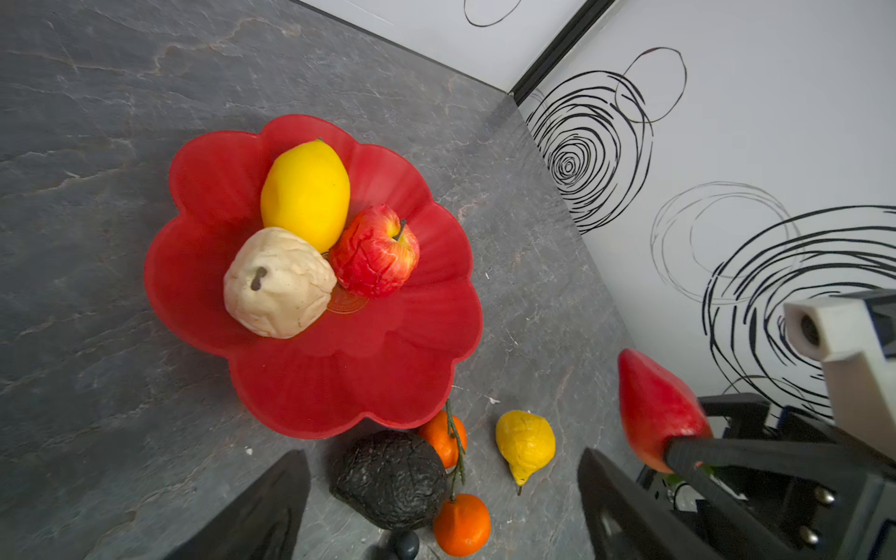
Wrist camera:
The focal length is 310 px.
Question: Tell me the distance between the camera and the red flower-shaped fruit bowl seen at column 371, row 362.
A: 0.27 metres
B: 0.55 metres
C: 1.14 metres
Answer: A

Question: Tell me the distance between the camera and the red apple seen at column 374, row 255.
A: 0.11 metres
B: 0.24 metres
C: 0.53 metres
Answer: B

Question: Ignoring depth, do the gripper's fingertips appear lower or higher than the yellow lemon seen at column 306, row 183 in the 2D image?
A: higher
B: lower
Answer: B

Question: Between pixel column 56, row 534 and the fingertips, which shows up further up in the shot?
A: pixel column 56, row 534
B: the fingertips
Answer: B

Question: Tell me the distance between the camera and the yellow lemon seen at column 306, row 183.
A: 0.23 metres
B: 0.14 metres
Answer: A

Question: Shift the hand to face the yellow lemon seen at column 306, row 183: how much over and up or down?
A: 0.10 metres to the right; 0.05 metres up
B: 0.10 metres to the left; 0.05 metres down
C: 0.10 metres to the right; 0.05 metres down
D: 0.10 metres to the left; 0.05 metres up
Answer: D

